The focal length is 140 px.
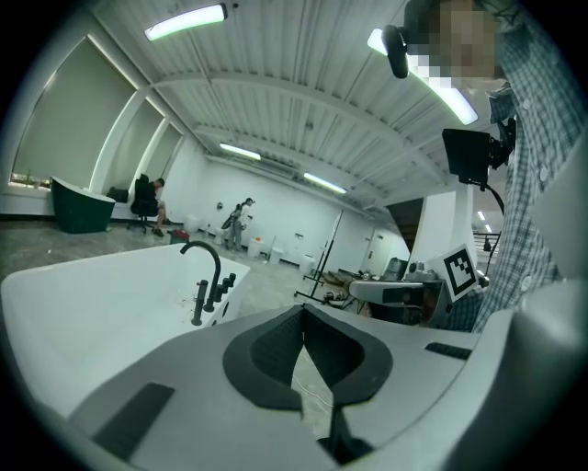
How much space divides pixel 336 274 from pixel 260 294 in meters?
3.423

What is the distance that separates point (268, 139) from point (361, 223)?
167.79 inches

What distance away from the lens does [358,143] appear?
213.4 cm

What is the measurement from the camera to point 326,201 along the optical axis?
4.868 m

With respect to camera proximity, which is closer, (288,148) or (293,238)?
(288,148)

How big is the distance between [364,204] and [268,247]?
3631 millimetres

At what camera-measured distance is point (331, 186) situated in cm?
355.2

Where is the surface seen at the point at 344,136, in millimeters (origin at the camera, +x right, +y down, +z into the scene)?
(839, -1761, 2125)

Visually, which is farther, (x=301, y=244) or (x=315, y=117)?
(x=301, y=244)

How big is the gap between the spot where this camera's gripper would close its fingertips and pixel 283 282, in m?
3.005

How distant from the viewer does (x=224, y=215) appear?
4487 mm

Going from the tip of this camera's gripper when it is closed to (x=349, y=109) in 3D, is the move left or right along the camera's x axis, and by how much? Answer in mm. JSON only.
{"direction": "right", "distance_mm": 684}

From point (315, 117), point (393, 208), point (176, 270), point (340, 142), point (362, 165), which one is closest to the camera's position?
point (176, 270)

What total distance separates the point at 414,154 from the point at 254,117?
2.952m

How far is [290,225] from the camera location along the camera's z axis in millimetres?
4801

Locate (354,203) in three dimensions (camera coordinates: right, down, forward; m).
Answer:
(2.049, -1.111, 4.741)

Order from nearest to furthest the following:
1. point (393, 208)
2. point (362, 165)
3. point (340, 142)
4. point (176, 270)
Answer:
point (176, 270) → point (340, 142) → point (362, 165) → point (393, 208)

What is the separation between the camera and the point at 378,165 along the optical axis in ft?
8.126

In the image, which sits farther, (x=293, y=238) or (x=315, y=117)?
(x=293, y=238)

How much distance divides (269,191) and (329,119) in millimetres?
3166

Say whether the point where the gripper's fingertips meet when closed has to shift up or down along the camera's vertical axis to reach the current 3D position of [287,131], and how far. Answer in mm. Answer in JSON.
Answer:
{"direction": "up", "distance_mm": 2189}

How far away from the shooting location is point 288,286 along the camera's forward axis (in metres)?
2.818

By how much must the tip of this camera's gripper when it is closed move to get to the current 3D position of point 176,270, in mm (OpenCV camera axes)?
(-1125, 285, 922)

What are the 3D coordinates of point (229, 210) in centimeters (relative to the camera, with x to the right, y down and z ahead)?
(-235.6, -84.5, 449.6)

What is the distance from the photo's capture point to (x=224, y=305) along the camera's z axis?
69.4 cm

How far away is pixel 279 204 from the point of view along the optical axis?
469.4cm

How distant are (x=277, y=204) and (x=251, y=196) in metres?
0.938
